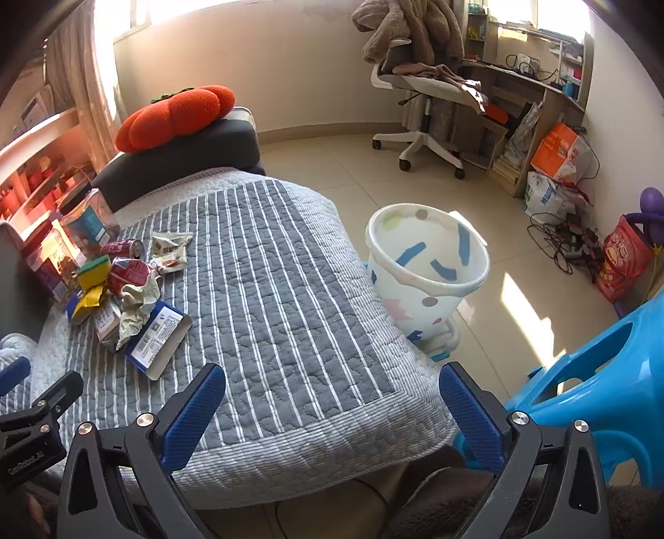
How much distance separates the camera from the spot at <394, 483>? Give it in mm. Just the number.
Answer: 393
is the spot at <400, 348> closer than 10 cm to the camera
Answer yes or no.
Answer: No.
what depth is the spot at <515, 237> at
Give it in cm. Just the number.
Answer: 88.4
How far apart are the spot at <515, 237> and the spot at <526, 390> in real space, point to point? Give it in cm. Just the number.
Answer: 78.0
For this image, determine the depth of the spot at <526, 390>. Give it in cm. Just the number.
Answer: 36.8
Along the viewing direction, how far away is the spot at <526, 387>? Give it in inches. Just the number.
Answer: 15.4
